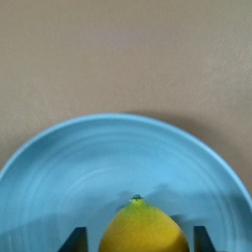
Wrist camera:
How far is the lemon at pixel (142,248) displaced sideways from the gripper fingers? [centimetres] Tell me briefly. Roughly 0.3 cm right for the lemon at pixel (142,248).
